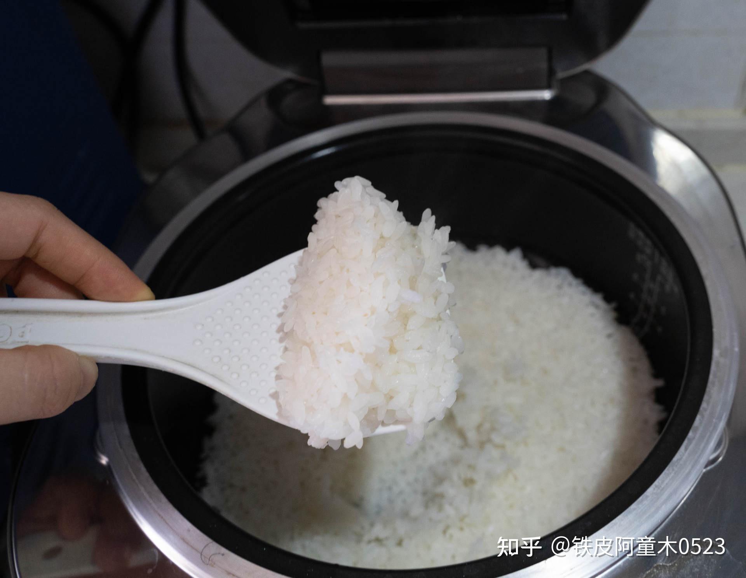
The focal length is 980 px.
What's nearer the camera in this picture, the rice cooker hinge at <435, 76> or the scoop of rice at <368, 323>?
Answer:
The scoop of rice.
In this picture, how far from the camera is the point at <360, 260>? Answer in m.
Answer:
0.335 metres.
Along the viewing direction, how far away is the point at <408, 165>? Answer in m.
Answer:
0.444 metres.
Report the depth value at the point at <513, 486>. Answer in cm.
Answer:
39.3 centimetres.
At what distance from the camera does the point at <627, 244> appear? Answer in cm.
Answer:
41.5 centimetres.
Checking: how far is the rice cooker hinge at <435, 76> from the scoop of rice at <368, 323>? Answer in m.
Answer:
0.166 metres.
